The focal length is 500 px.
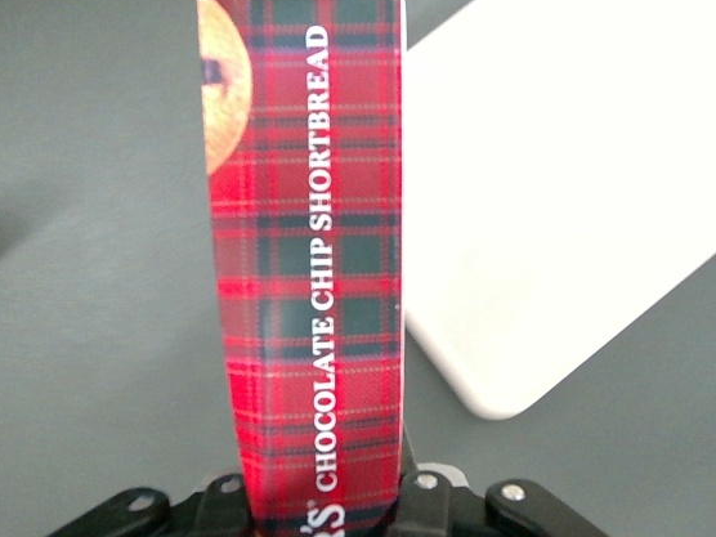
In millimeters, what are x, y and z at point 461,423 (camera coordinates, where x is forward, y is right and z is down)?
(372, 78, 116)

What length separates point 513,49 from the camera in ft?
1.183

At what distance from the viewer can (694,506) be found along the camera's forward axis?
39.9cm

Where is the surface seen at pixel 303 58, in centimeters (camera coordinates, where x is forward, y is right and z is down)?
(8.9, -1.0, -3.7)

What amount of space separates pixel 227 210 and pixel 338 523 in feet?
0.223

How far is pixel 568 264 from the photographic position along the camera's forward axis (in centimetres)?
37.3

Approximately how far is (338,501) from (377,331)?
3.7 centimetres

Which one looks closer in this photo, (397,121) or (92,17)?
(397,121)

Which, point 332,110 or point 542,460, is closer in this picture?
point 332,110

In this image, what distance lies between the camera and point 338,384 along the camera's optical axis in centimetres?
10.0

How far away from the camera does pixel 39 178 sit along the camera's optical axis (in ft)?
1.072

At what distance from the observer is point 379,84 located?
0.299 ft

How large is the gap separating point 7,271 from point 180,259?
109 millimetres

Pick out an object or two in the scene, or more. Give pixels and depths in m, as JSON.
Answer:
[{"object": "box", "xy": [308, 282], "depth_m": 0.096}]

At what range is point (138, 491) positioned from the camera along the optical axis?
0.114 meters

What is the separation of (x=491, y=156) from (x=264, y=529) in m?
0.315

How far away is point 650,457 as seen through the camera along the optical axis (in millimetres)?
393

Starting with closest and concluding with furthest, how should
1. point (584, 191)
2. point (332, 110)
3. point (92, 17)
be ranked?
point (332, 110) → point (92, 17) → point (584, 191)
